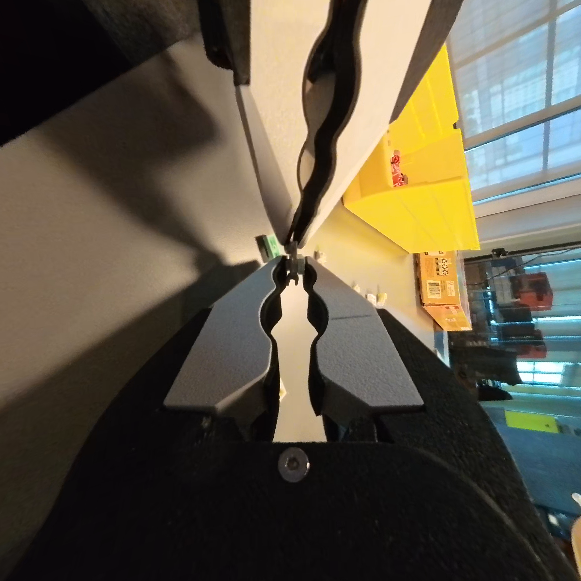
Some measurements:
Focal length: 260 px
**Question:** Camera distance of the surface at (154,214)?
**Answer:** 10.7cm

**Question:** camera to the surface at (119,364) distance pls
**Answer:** 9.1cm

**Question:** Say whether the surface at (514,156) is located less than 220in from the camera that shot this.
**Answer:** yes

